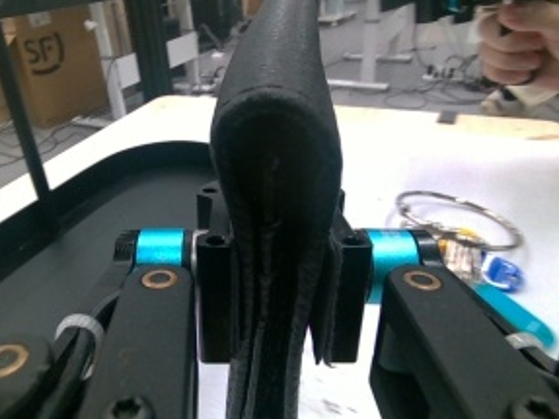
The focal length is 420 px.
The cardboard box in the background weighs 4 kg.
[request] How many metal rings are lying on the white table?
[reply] There is one metal ring on the table.
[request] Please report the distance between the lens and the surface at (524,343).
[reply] About 0.070 m
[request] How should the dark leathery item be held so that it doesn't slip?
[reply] Grip it firmly from both sides with even pressure, without squeezing hard enough to crease it.
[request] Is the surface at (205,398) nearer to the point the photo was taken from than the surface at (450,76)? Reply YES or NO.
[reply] YES
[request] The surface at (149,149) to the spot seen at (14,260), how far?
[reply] About 0.171 m
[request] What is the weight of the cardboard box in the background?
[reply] The cardboard box weighs 4 kg.
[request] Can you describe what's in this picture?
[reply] A black gripper with bright blue parts holds a dark, leathery folded item above a white table, with a black tray-like object on the left and a metal ring and small colourful items on the right.
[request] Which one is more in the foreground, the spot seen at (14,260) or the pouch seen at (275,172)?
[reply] The pouch
